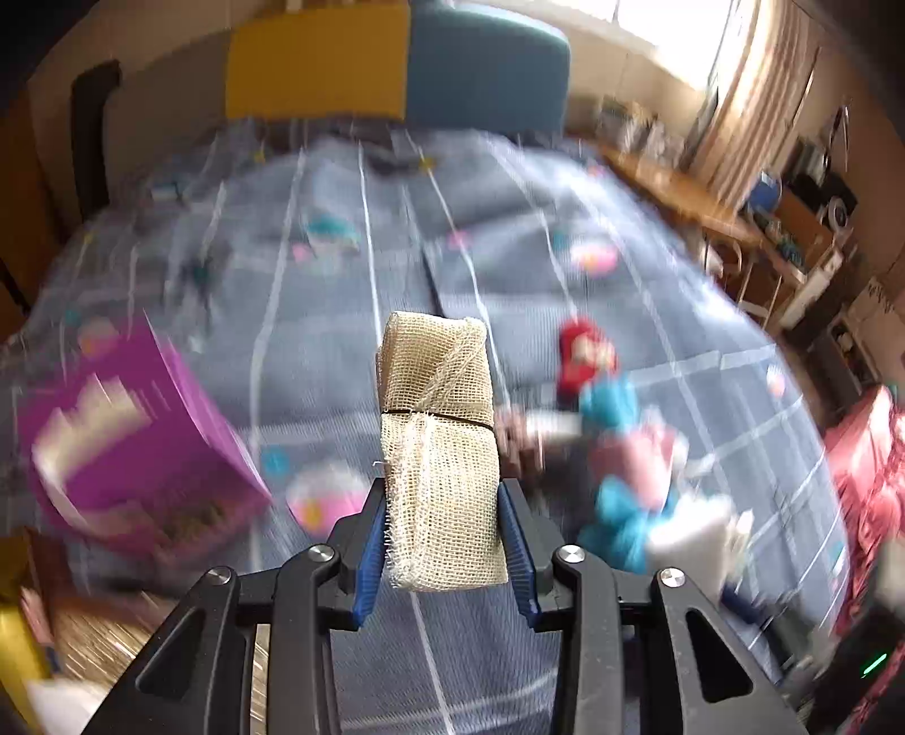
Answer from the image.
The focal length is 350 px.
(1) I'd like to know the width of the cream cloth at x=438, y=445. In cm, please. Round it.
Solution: 4 cm or so.
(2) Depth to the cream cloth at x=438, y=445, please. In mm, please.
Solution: Estimated at 116 mm.
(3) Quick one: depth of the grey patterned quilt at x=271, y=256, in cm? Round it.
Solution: 33 cm.
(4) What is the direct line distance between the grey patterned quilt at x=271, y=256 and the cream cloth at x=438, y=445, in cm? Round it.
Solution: Approximately 34 cm.
